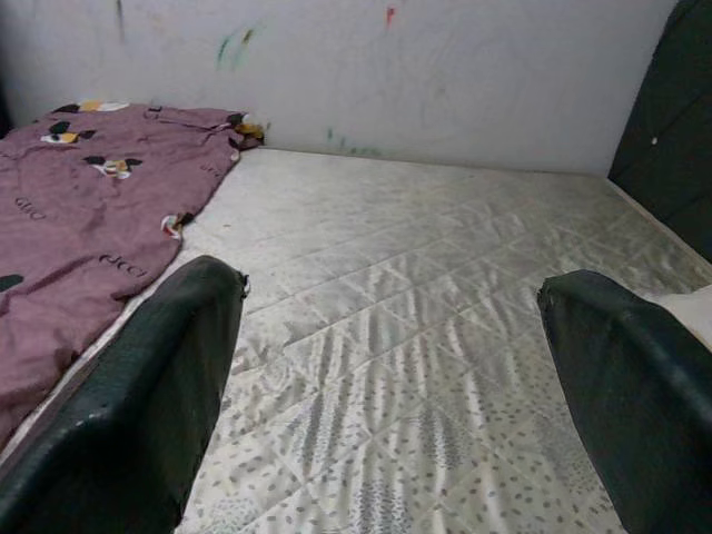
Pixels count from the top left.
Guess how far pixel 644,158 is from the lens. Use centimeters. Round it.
117
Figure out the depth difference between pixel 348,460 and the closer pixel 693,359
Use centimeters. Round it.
44
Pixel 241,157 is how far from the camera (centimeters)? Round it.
128
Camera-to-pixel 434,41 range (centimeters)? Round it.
121
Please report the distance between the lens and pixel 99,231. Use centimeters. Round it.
85
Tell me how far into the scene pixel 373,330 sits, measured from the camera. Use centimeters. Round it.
69
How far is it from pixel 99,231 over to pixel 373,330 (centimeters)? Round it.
55
